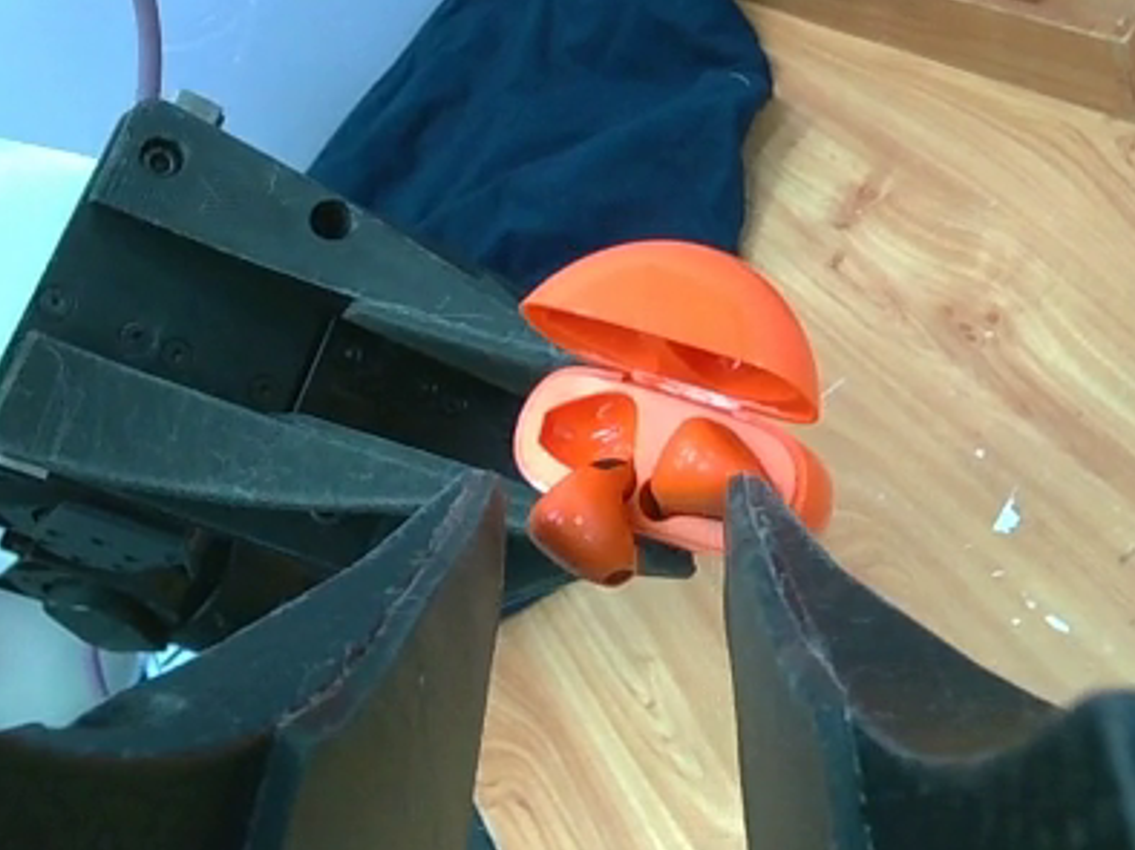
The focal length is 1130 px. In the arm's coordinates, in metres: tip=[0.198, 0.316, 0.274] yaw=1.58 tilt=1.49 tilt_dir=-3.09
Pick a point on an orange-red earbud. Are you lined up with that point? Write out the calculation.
Orange-red earbud: pixel (583, 531)
Where the gripper would land if it went straight down: (622, 516)
Offset right in the picture ≈ -0.005 m
Offset up in the picture ≈ -0.002 m
Picture right, in the arm's axes = (cos(yaw), sin(yaw)) = (cos(1.58), sin(1.58)) = (-0.009, 1.000)
Picture up, in the arm's axes = (-sin(yaw), cos(yaw)) = (-1.000, -0.009)
Move = offset right × picture right + offset up × picture up = -0.005 × (-0.009, 1.000) + (-0.002) × (-1.000, -0.009) = (0.002, -0.005) m
New position = tip + move = (0.198, 0.316) + (0.002, -0.005) = (0.200, 0.311) m
Length of the move = √(0.002² + (-0.005)²) = 0.005 m
Lined up (within 0.02 m)? 0.005 < 0.02, so yes
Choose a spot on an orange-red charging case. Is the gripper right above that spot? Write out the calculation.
Orange-red charging case: pixel (684, 335)
Where the gripper would land if it went straight down: (622, 516)
Offset right in the picture ≈ 0.016 m
Offset up in the picture ≈ 0.017 m
Picture right, in the arm's axes = (cos(yaw), sin(yaw)) = (cos(1.58), sin(1.58)) = (-0.009, 1.000)
Picture up, in the arm's axes = (-sin(yaw), cos(yaw)) = (-1.000, -0.009)
Move = offset right × picture right + offset up × picture up = 0.016 × (-0.009, 1.000) + 0.017 × (-1.000, -0.009) = (-0.017, 0.016) m
New position = tip + move = (0.198, 0.316) + (-0.017, 0.016) = (0.181, 0.332) m
Length of the move = √((-0.017)² + 0.016²) = 0.023 m
Lined up (within 0.02 m)? 0.023 ≥ 0.02, so no
